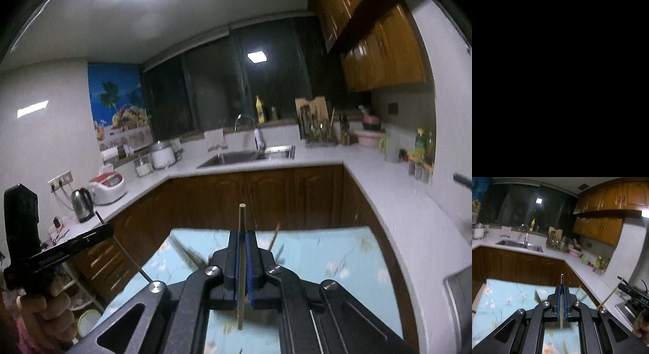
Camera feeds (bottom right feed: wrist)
Prompt: Camera-to-dish rack at (554, 240) range?
(1) 0.40m
(2) 0.20m
(3) 0.79m
(4) 1.55m
Response: (4) 1.55m

Prompt: which one is more distant the white L-shaped counter at (576, 264) or the flowered blue tablecloth at (504, 299)
(1) the white L-shaped counter
(2) the flowered blue tablecloth
Response: (1) the white L-shaped counter

Prompt: What depth would a depth sensor at the camera report for the spot at pixel (608, 257)?
(1) 2.56m
(2) 1.17m
Response: (2) 1.17m

Prompt: How far does the camera sit from the sink at (520, 244)?
(1) 1.38m
(2) 2.23m
(3) 0.85m
Response: (1) 1.38m

Prompt: how far apart the flowered blue tablecloth at (504, 299) and the spot at pixel (527, 236)
(1) 2.58m
(2) 1.31m
Response: (2) 1.31m

Prompt: If you stretched a string from the sink at (520, 244) straight to the dish rack at (554, 240), how long would it be?
(1) 0.65m
(2) 0.42m
(3) 1.56m
(4) 1.00m
Response: (1) 0.65m

